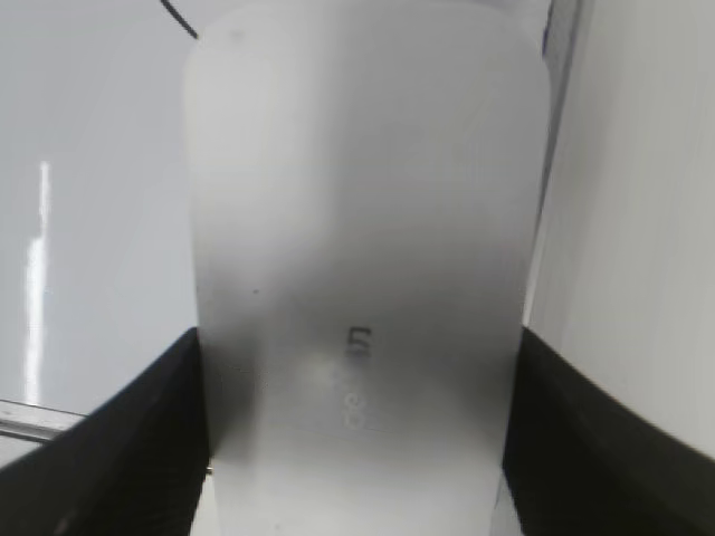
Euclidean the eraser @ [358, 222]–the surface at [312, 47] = 1.2in.
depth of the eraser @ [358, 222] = 3.8in.
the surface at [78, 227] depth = 10.6in.
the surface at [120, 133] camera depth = 10.3in.
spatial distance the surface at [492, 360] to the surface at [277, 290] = 1.7in.
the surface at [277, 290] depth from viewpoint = 4.0in.
